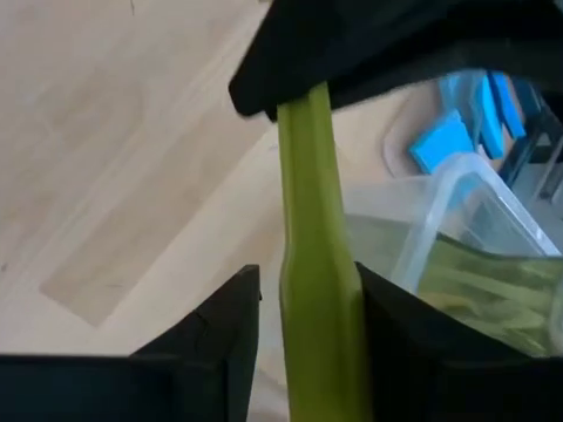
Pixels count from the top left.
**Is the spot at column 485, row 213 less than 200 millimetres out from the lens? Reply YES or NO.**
NO

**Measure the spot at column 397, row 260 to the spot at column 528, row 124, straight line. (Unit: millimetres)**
About 449 millimetres, straight-line.

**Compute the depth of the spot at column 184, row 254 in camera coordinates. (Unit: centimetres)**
It's about 28.7 centimetres away.

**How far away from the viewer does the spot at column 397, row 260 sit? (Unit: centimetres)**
It's about 22.4 centimetres away.

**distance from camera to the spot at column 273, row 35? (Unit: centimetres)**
The camera is 9.3 centimetres from the spot at column 273, row 35.

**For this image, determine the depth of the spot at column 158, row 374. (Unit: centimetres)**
Maybe 3.3 centimetres.

